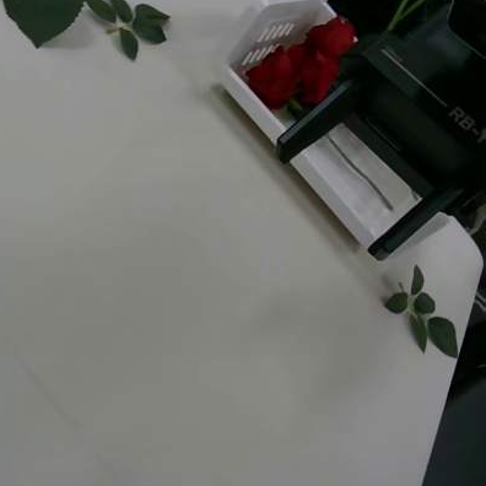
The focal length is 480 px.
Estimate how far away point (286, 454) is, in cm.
42.0
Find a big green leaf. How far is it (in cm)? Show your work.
Position in the image: (41, 15)
Edge pixels: (10, 16), (76, 16)
Size in pixels = 76 − 10 = 66 px
Real size ≈ 6.8 cm
Depth = focal length × real size / size in pixels = 480 × 6.8 / 66 = 49.5 cm
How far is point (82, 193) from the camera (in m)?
0.43
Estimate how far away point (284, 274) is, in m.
0.54
